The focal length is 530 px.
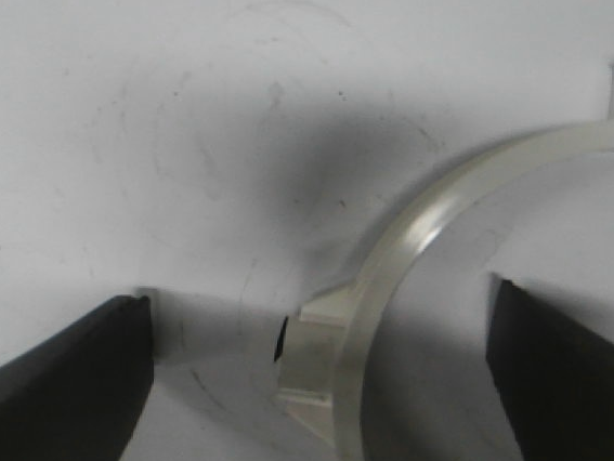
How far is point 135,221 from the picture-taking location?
127 mm

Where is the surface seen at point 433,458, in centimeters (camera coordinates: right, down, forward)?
(3.0, 5.3, 12.7)

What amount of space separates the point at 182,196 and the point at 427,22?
0.069 m

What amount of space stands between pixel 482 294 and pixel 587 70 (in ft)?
0.184

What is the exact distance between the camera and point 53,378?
78mm

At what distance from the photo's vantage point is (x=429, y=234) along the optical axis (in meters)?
0.107

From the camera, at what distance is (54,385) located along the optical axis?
0.078m

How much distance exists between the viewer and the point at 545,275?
0.122m

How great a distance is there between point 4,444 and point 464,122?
0.339 feet

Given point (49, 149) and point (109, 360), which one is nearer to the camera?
point (109, 360)

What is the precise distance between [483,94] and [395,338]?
6.0 centimetres

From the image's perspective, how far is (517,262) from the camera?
12.2cm

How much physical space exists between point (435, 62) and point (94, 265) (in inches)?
3.64

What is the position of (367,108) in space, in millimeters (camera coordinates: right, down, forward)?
(14, -28, 121)

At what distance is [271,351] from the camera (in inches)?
5.02

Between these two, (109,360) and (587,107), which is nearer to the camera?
(109,360)

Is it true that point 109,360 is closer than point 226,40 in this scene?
Yes

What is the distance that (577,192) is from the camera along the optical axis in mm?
120

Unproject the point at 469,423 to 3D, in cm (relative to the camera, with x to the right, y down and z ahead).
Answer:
(3.8, 4.5, 12.6)

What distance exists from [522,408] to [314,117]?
0.074 meters

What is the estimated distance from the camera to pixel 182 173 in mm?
125
